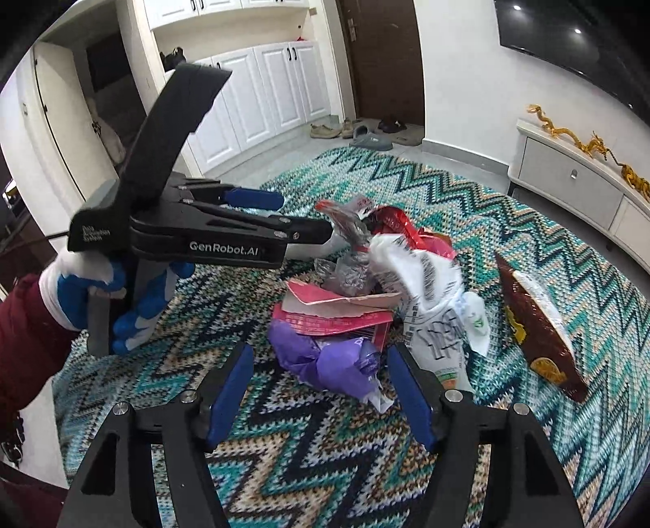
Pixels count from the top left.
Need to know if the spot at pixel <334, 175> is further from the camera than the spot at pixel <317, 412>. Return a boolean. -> true
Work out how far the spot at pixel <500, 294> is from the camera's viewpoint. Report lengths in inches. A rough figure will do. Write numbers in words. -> six inches
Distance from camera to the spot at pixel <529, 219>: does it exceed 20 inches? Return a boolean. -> false
